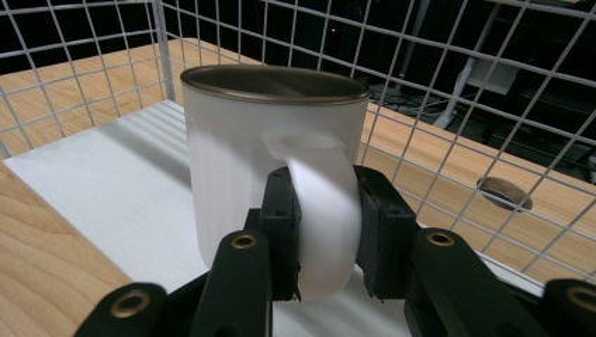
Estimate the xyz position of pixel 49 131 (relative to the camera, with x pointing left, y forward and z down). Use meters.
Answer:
(0.237, 0.290, -0.035)

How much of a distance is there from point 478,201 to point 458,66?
73.62 inches

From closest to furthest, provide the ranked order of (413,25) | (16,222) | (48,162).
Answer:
(16,222) → (48,162) → (413,25)

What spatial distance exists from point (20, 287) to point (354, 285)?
0.638ft

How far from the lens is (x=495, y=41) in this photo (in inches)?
63.26

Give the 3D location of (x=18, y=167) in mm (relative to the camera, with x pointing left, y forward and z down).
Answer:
(211, 230, 0)

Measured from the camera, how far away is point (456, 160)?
330 millimetres

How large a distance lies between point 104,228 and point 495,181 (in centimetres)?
34.6

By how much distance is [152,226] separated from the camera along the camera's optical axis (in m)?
0.20

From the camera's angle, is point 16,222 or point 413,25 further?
point 413,25

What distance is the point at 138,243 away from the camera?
190mm

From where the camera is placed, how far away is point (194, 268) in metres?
0.18

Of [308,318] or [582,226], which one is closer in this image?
[308,318]

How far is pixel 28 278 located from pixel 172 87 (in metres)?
0.22

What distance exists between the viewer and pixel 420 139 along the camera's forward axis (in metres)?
0.36

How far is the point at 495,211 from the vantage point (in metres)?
0.27

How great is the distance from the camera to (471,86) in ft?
5.65

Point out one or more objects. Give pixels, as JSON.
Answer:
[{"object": "white mug", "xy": [267, 148]}]
